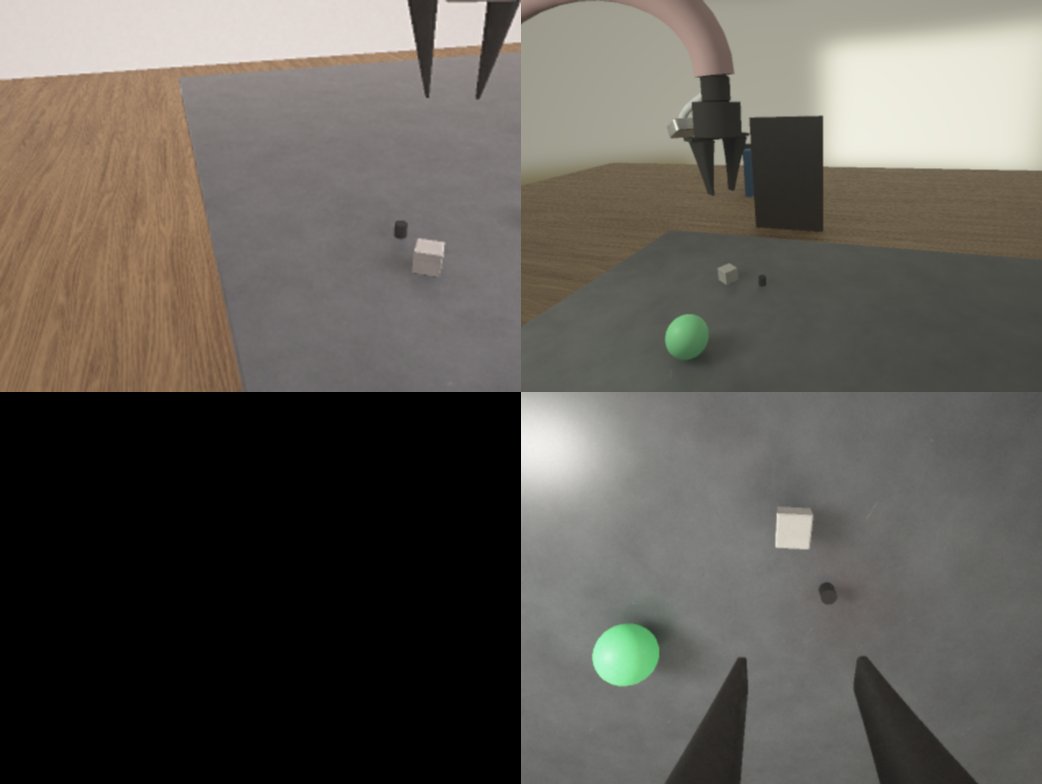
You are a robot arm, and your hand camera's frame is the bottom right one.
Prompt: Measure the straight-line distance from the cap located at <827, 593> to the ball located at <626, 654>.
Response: 181 millimetres

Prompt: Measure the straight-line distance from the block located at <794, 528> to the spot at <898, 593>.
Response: 124 millimetres

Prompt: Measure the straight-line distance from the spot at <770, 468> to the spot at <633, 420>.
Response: 109 millimetres

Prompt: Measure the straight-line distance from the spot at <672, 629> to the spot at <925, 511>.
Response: 256 millimetres

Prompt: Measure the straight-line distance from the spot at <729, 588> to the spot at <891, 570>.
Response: 148 millimetres

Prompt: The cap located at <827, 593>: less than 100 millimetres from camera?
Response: No

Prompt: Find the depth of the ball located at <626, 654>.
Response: 278 millimetres

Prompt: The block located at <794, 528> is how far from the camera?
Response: 256 millimetres

